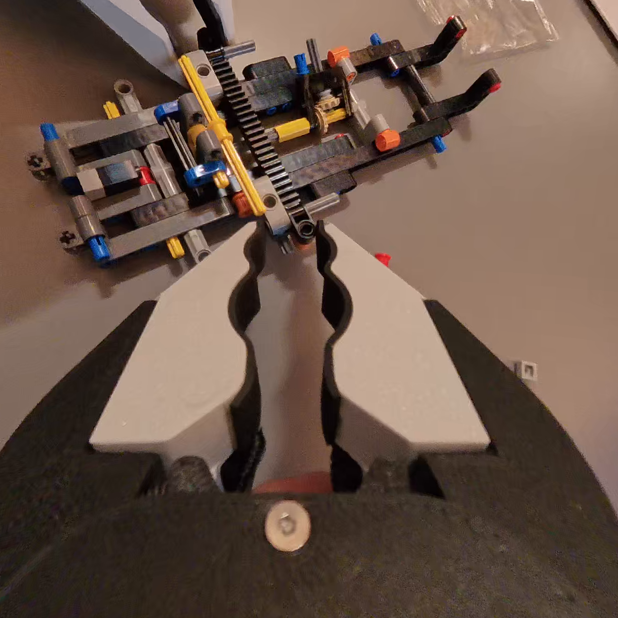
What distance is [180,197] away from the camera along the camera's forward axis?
0.473ft

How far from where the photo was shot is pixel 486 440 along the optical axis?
0.225ft

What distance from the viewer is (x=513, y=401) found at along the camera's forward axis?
7.5 cm

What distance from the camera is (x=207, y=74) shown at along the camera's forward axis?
0.148 metres

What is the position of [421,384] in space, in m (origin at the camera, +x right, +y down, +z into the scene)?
(0.021, 0.013, 0.077)

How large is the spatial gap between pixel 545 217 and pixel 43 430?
0.770ft

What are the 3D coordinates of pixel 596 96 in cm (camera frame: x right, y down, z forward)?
(17.8, -13.5, 23.0)

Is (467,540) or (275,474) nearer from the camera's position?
(467,540)

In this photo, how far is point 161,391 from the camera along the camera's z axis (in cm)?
7.3

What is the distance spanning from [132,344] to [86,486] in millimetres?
29

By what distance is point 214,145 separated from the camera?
0.421 ft

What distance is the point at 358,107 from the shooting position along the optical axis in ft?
0.558

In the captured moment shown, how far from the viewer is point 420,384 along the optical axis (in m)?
0.077

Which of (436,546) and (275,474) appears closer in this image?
(436,546)

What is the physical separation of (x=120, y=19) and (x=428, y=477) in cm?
17.1

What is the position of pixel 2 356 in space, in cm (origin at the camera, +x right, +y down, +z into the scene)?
(-10.9, 1.5, 13.3)

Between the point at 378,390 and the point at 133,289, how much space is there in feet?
0.367

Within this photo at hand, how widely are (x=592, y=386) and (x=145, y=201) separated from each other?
227 mm

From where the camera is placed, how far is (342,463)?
16.3 centimetres

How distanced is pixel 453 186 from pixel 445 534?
0.177 metres
